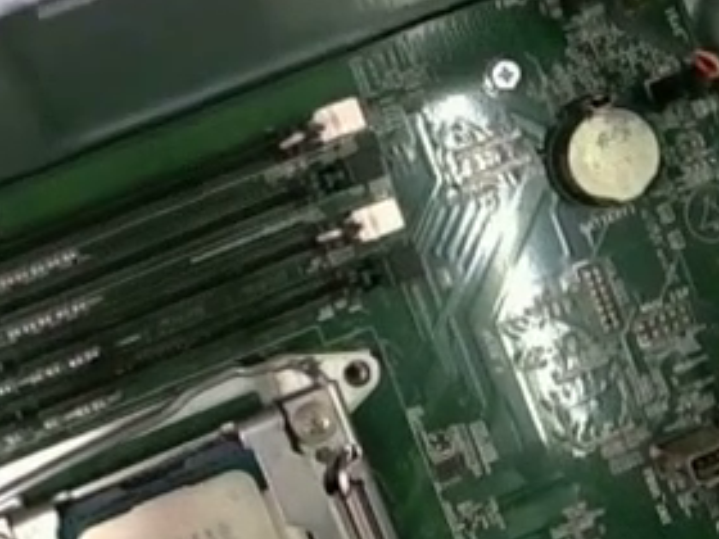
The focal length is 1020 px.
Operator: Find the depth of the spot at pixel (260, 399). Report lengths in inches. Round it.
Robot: 8
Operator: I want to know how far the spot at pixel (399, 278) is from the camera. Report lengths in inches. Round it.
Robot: 9
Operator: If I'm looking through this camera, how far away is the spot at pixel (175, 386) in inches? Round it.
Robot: 8
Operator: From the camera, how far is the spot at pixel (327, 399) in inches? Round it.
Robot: 8
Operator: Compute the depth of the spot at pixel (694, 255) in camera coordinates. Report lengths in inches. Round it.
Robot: 9
